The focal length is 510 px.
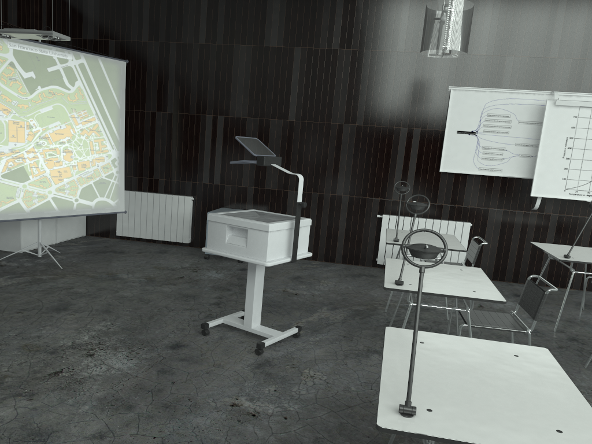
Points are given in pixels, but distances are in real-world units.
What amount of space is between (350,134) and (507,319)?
3.44 meters

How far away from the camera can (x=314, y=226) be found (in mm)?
6551

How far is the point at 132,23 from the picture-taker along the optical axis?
6.65m

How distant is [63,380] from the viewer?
2997mm

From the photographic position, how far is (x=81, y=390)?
2901 millimetres

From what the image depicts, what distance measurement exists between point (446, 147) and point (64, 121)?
4313 millimetres

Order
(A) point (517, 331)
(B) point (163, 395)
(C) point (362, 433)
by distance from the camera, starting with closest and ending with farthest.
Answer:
(C) point (362, 433)
(B) point (163, 395)
(A) point (517, 331)

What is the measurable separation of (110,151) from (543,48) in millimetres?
5100

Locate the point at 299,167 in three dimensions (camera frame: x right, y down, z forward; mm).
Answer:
(40, -682, 6472)

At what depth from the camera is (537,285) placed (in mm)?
3353

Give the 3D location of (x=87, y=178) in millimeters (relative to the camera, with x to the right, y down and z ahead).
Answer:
(-2358, -487, 5801)

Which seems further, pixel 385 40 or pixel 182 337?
pixel 385 40

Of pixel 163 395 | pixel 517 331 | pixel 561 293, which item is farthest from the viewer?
pixel 561 293

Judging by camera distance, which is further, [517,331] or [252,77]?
[252,77]

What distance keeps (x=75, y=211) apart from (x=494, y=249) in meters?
4.90

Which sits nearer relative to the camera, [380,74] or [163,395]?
[163,395]

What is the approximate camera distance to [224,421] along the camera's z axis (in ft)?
8.88

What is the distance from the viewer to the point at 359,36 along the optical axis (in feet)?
20.2

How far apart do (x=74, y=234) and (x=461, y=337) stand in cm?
591

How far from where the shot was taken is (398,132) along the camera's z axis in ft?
20.3

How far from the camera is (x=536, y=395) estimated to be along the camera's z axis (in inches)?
70.0

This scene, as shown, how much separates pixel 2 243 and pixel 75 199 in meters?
1.08

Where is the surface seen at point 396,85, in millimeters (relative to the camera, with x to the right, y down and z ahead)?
(1202, -1638, 6142)
